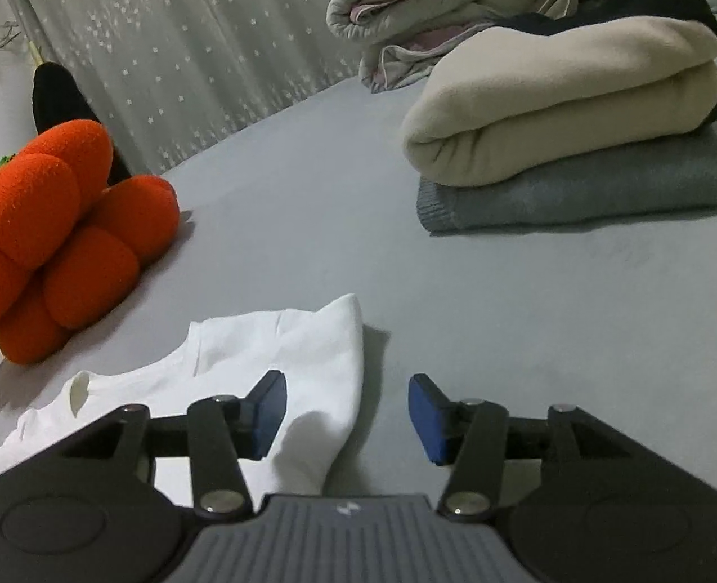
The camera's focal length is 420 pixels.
(1) Give me the difference in range between pixel (107, 112) and pixel (697, 360), the first being farther. (Unit: centimetres)
Solution: 191.2
(2) I need the depth offset of pixel (36, 168) relative to pixel (301, 335), please. (Unit: centimetres)
Solution: 12.7
(3) How far is pixel (371, 294) from where the picture was taken in centimetres?
Solution: 23.9
(4) Give me the depth of pixel (546, 240). (Unit: centimetres)
Solution: 20.6
(5) If you stretched a string from pixel (107, 112) straight to pixel (546, 240), how long would it be in centimetres?
Solution: 263.8
(6) If I'm looking through this camera, how far away is pixel (195, 364) in centimetres?
Solution: 23.4
